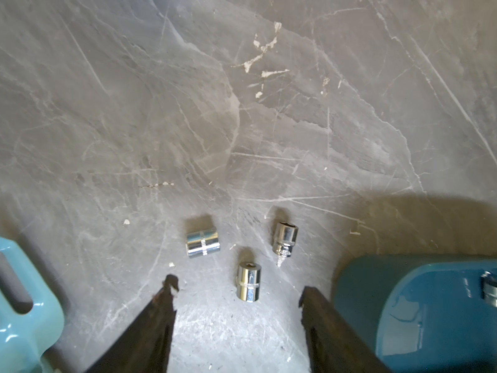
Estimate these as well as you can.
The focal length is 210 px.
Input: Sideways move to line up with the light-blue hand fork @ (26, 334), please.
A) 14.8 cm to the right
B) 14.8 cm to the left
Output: B
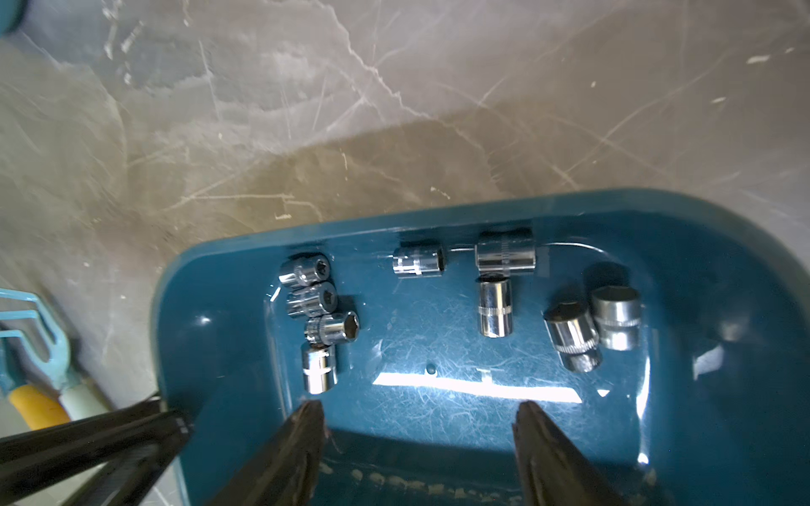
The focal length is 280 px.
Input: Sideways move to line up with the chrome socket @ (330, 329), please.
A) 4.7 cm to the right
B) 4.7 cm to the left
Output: B
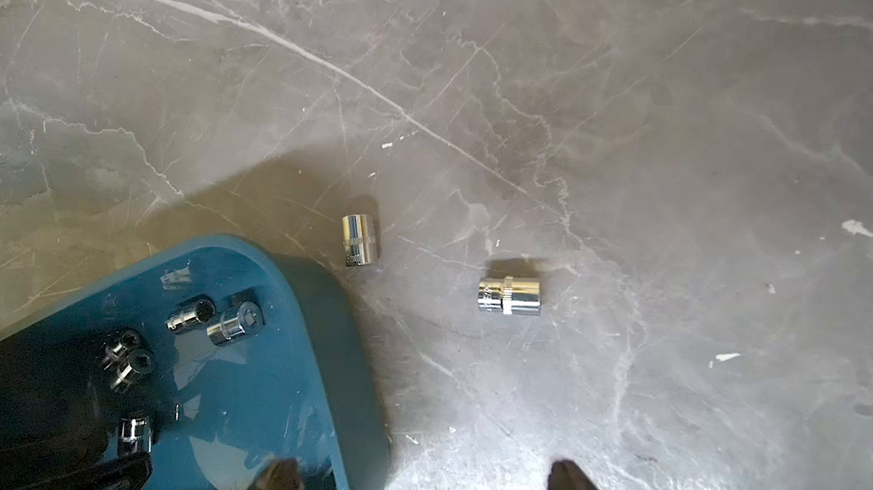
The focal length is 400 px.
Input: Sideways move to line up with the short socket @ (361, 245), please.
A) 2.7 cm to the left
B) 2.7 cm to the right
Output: A
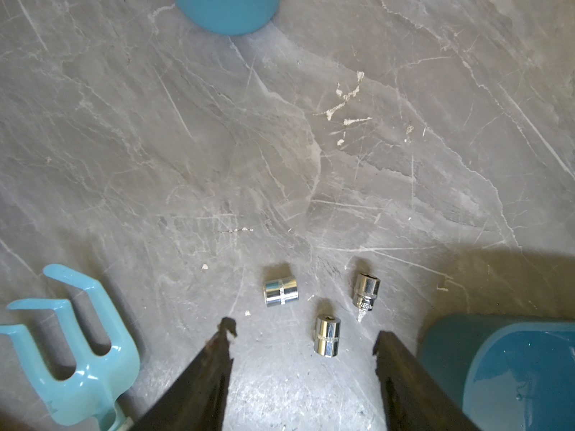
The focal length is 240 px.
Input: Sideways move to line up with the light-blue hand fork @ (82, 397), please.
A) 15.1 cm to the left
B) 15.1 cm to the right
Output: A
